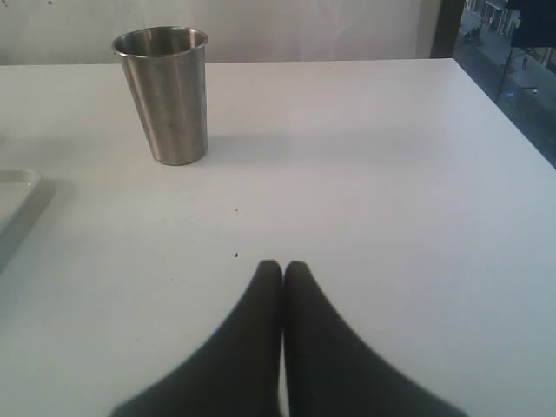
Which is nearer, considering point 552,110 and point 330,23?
point 330,23

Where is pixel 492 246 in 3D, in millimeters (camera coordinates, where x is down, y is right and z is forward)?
(45, 172, 346)

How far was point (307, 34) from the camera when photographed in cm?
75.2

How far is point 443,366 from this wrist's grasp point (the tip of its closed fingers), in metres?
0.188

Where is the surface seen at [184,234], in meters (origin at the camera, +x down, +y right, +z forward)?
(0.039, -0.080, 0.369)

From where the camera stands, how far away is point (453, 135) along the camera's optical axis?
49.7 cm

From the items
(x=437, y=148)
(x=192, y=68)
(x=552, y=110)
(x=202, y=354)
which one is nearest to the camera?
(x=202, y=354)

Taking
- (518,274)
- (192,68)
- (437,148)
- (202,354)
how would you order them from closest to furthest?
(202,354)
(518,274)
(192,68)
(437,148)

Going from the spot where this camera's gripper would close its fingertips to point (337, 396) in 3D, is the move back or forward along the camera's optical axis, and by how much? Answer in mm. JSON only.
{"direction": "back", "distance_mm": 60}

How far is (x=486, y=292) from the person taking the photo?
12.10 inches

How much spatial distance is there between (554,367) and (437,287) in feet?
0.270

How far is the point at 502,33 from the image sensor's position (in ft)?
9.430

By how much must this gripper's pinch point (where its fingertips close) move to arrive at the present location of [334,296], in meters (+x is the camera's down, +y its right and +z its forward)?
(0.043, 0.040, 0.188)

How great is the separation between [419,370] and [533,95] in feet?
8.184

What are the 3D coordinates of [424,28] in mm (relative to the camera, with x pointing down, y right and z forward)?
(-281, 256, 749)

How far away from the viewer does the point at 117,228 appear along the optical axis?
379 mm

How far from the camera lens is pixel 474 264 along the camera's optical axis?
0.330 metres

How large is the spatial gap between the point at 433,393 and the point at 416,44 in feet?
2.158

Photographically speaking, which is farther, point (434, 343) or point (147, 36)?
point (147, 36)

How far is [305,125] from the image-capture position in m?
0.529

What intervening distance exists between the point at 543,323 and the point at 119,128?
0.481 meters

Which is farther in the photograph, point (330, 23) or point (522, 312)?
point (330, 23)

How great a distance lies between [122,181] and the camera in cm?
44.0

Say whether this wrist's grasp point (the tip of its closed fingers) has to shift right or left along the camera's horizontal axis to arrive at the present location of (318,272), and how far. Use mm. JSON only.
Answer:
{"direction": "right", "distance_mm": 30}

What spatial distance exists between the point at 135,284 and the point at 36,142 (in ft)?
0.951

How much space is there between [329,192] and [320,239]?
6.8 centimetres

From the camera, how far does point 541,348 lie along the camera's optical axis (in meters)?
0.269
